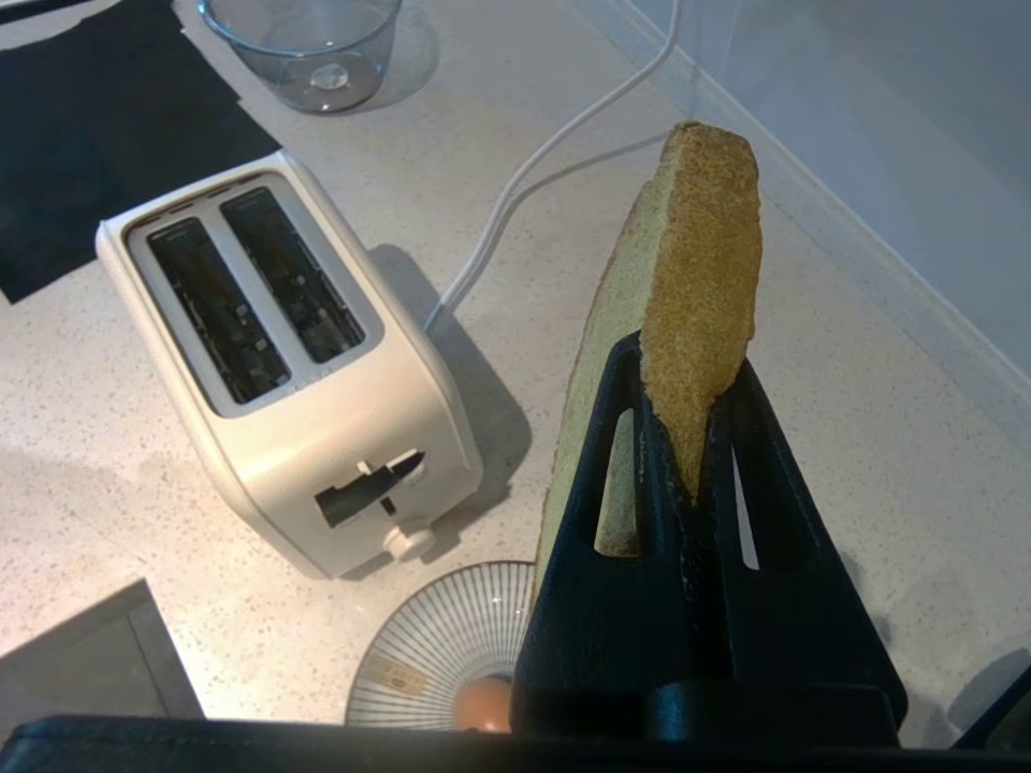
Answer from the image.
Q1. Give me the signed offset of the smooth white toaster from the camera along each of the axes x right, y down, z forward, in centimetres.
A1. (-15.3, -0.2, 35.6)

